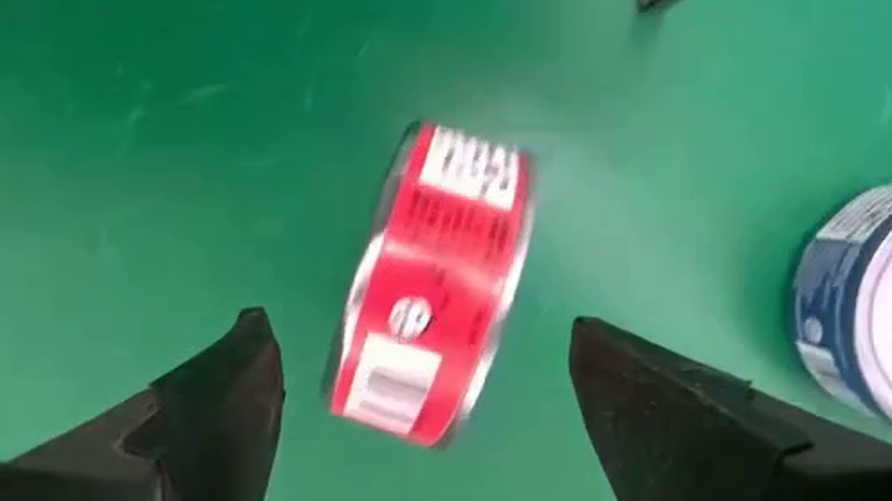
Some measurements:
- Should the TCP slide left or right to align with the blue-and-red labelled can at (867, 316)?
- Right
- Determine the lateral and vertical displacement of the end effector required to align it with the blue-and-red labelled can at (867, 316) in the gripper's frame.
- 13.6 cm to the right / 2.7 cm down
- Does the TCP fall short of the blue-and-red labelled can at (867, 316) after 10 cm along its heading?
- No
